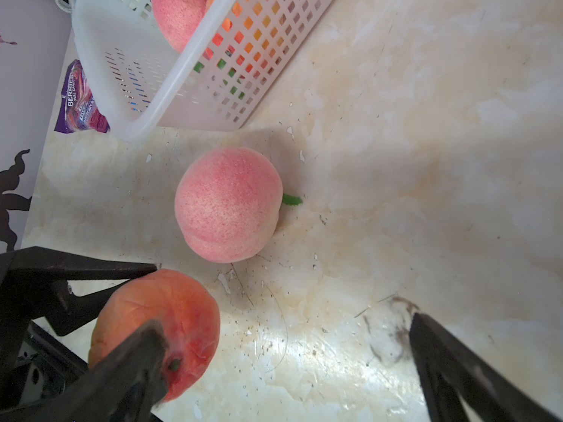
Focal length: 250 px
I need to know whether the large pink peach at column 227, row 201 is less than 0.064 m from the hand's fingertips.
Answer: No.
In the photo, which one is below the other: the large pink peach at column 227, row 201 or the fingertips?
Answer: The fingertips.
